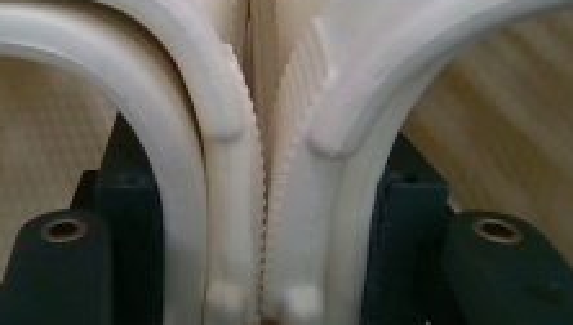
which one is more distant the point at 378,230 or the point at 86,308 I'd go with the point at 378,230.
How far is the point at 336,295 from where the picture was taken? 8.4 cm or so.
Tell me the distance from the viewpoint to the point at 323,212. Close to 7.9 cm.
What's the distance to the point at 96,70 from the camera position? Estimated at 7.2 cm.
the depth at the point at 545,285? Approximately 6.7 cm.
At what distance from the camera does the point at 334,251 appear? It's 8.2 cm away.
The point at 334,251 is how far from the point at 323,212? Close to 0.6 cm.
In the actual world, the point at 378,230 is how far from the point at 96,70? I'd say 4.4 cm.
